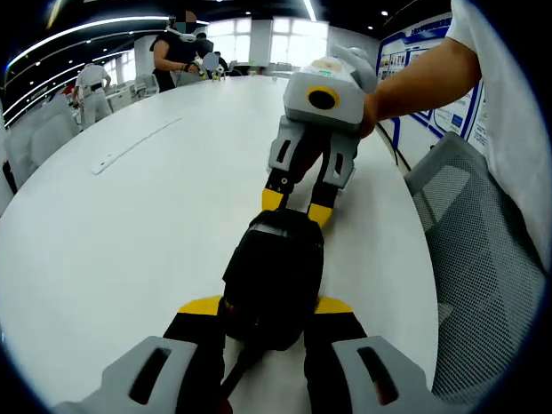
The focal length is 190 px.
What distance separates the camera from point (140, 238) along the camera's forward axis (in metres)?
0.169

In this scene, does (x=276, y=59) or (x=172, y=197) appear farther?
(x=276, y=59)

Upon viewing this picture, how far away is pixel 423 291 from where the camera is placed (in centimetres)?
15.2

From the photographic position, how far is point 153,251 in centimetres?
16.1

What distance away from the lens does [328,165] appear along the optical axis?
179 mm

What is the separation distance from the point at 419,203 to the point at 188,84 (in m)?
1.506

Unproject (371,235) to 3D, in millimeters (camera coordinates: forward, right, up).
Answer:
(208, 117, -35)

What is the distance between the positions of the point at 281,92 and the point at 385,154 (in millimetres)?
655

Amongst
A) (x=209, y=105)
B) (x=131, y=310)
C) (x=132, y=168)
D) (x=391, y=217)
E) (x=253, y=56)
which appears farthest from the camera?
(x=253, y=56)

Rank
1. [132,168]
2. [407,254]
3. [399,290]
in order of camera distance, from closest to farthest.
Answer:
[399,290] < [407,254] < [132,168]

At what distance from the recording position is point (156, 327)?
10.9 cm

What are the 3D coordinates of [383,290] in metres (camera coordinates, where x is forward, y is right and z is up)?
(0.155, 0.110, -0.085)

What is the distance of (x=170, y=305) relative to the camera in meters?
0.127

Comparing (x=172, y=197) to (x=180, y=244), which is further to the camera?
(x=172, y=197)

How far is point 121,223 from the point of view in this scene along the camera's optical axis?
178 millimetres

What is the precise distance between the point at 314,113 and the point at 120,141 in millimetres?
497

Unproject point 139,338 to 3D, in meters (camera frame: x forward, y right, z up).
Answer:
(0.096, -0.115, -0.110)

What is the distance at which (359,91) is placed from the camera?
12.0 centimetres

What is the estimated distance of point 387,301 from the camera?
0.482 feet

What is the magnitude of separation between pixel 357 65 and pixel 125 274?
29.5cm

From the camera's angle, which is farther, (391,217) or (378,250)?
(391,217)

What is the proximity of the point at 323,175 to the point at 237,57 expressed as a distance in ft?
20.074

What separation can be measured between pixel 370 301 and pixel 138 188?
33.0 cm
